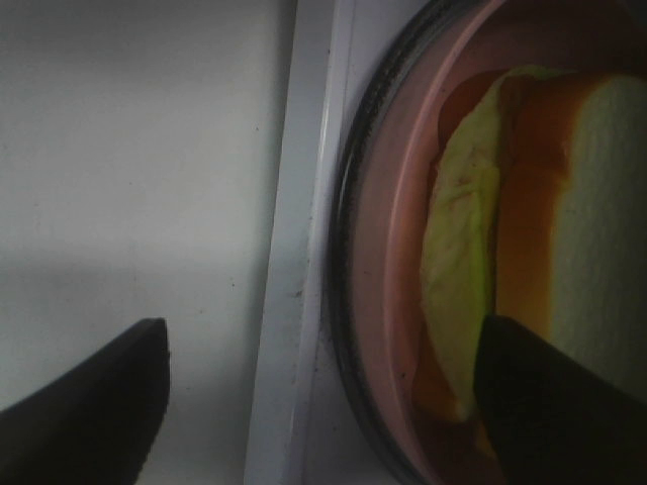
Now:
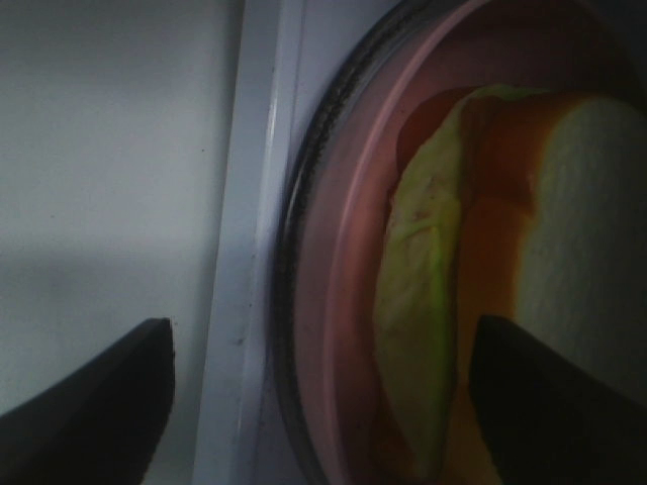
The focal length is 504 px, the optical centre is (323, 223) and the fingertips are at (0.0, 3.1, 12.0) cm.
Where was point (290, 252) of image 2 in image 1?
[346, 213]
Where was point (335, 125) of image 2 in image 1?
[383, 102]
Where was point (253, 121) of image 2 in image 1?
[307, 101]
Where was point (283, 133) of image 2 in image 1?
[337, 110]
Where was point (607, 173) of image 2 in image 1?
[633, 144]
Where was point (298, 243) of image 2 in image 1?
[354, 206]
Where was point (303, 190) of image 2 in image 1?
[356, 160]
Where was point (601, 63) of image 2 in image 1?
[624, 48]
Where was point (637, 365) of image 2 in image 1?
out of view
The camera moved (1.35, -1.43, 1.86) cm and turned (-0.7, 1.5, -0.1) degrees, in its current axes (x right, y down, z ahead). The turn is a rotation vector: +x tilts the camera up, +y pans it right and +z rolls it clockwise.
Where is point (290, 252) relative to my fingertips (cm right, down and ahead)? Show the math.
Match in image 1: (346, 213)
Lens distortion: small
With the camera's turn undone = (346, 213) rotated by (0.7, -1.5, 0.1) degrees = (333, 207)
Parallax in y = 207 - 252 = -45 px
Pixels from centre = 207 - 223 = -16 px
Depth = (focal length * move down - pixels from centre * move ahead) / parallax = (504 * (-1.43) - (-16) * 1.86) / (-45) = (-720.72 - (-29.76)) / (-45) = -690.96 / (-45) = 15.4 cm
Right of the camera = (x - centre x) * depth / focal length = (290 - 323) * 15.4 / 504 = -1.0 cm
Down from the camera = (y - centre y) * depth / focal length = (252 - 223) * 15.4 / 504 = 0.9 cm
Offset = (right, down, depth) - fingertips = (-1.0, 0.9, 15.4) - (0.0, 3.1, 12.0) = (-1.0, -2.2, 3.4) cm
Between the fingers? no
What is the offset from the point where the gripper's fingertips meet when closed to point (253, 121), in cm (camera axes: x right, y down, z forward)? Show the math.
Match in image 1: (307, 101)
Lens distortion: small
With the camera's turn undone = (307, 101) rotated by (0.7, -1.5, 0.1) degrees = (294, 94)
Parallax in x = 294 - 253 = 41 px
Pixels from centre = 294 - 323 = -29 px
Depth = (focal length * move right - pixels from centre * move ahead) / parallax = (504 * 1.35 - (-29) * 1.86) / 41 = (680.4 - (-53.94)) / 41 = 734.34 / 41 = 17.9 cm
Right of the camera = (x - centre x) * depth / focal length = (253 - 323) * 17.9 / 504 = -2.5 cm
Down from the camera = (y - centre y) * depth / focal length = (121 - 223) * 17.9 / 504 = -3.6 cm
Offset = (right, down, depth) - fingertips = (-2.5, -3.6, 17.9) - (0.0, 3.1, 12.0) = (-2.5, -6.7, 5.9) cm
Between the fingers? no
